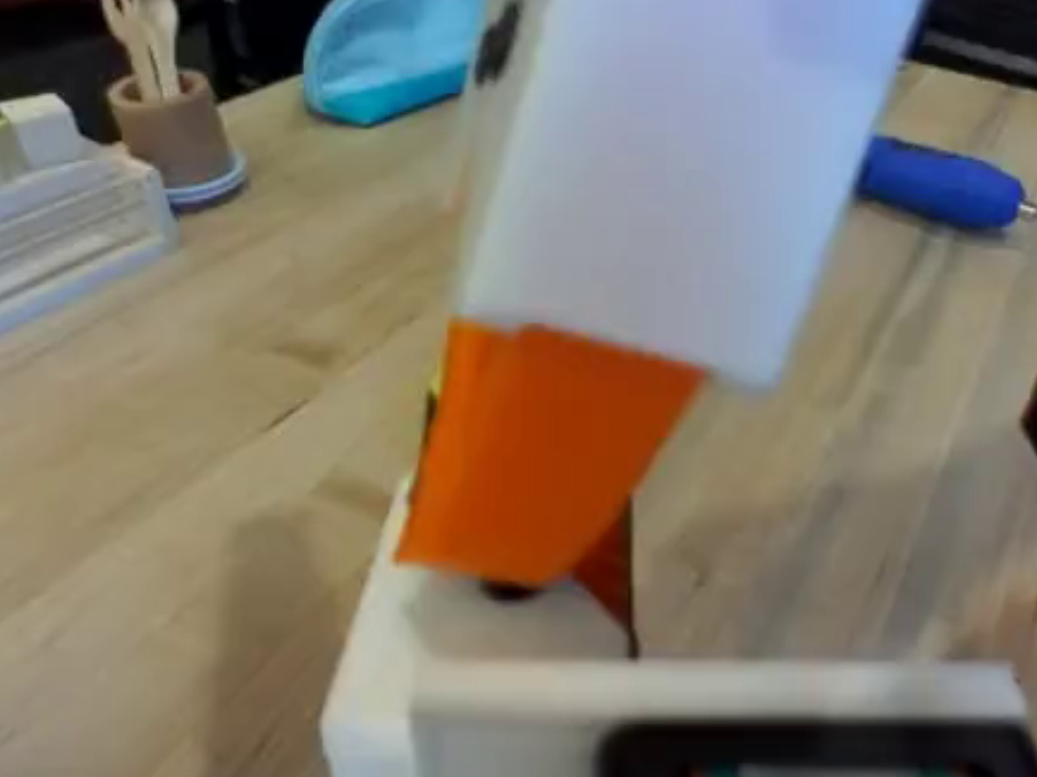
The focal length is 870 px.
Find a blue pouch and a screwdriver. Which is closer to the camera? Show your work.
Blue pouch: pixel (397, 29), depth: about 68.1 cm
Screwdriver: pixel (945, 185), depth: about 59.0 cm
Depths: 59.0 < 68.1
Answer: screwdriver
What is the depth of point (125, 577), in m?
0.337
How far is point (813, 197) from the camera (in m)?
0.090
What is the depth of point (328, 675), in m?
0.310
